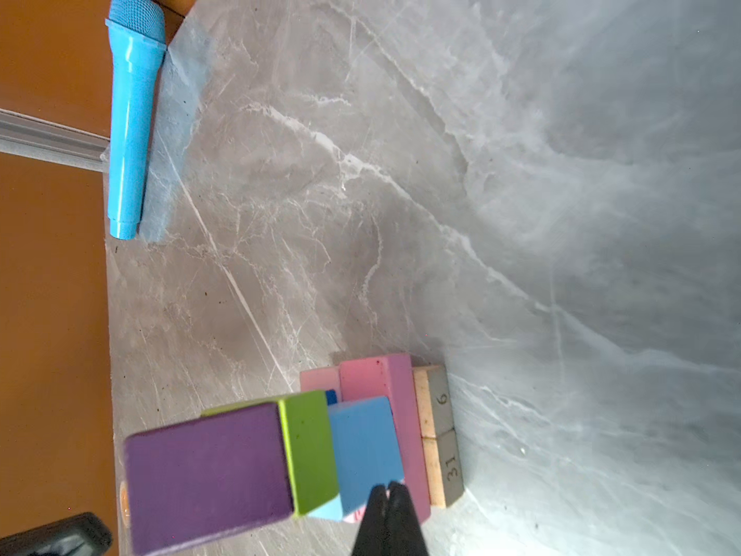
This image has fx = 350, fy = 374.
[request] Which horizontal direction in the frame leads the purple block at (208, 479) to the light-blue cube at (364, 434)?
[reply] right
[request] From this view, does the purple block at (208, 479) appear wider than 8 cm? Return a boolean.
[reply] false
